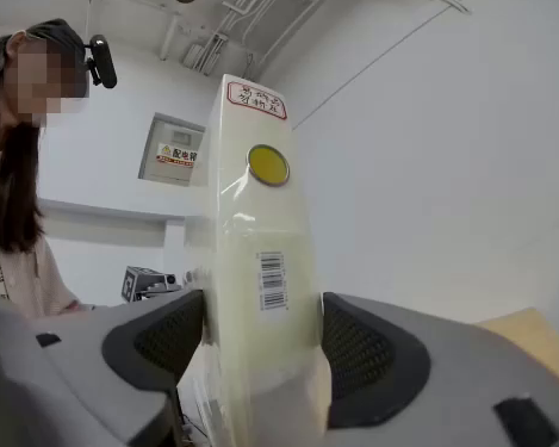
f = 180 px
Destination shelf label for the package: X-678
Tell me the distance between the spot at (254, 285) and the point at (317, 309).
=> about 0.042m
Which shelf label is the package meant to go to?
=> The package is meant to go to shelf label X-678.
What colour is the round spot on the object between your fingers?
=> Yellow
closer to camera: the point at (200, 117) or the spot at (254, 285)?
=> the spot at (254, 285)
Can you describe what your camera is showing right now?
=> My gripper is holding a tall, pale, shiny package with a barcode and a round sticker, in a white-walled room where a person wearing head-mounted gear stands at the left.
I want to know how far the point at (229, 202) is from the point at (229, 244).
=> about 0.023m
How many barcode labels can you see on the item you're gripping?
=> One
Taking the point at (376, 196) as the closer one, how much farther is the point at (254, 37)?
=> about 0.231m
